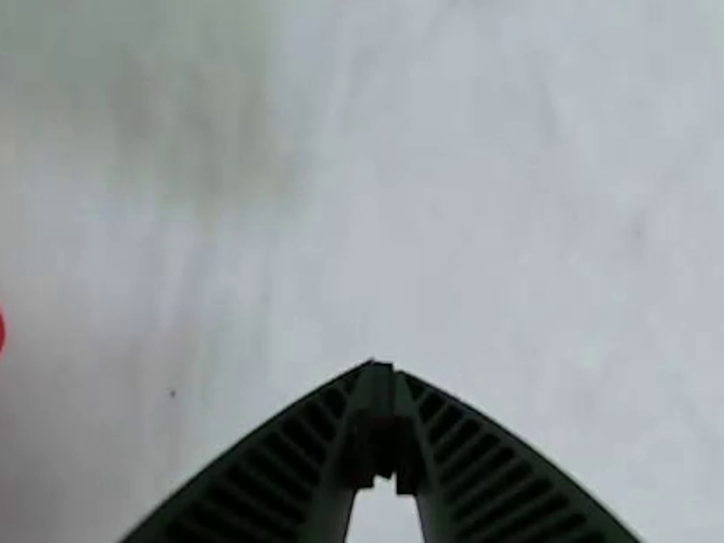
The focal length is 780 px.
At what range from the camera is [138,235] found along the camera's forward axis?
16.3cm

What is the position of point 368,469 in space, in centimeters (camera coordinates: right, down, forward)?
(0.1, 3.0, 11.8)

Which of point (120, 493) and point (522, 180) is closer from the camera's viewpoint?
point (522, 180)

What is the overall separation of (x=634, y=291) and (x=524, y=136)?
4.1cm

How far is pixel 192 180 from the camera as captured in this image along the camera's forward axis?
0.16 m

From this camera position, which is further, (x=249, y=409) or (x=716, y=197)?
(x=249, y=409)

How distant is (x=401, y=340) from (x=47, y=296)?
7.4 centimetres

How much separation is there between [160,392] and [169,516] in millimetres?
85

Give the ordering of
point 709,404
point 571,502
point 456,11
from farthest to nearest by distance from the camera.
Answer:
1. point 709,404
2. point 456,11
3. point 571,502

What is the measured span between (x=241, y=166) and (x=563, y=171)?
0.206 feet

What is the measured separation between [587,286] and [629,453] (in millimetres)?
45

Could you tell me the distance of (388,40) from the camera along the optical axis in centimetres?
14.4

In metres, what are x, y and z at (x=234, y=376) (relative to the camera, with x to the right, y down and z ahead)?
(-0.028, 0.023, 0.175)

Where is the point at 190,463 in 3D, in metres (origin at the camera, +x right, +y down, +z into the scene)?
(-0.039, 0.044, 0.185)

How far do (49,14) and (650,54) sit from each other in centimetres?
10.9

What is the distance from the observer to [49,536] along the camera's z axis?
19.7 cm

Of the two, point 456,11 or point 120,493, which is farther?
point 120,493

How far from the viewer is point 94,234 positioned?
0.536 ft

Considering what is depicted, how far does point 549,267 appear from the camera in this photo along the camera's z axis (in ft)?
0.52

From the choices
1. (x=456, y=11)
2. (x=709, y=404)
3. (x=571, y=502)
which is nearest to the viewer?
(x=571, y=502)

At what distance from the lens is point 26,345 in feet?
0.57

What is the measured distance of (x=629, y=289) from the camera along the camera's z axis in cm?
16.0

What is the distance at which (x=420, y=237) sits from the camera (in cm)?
15.9
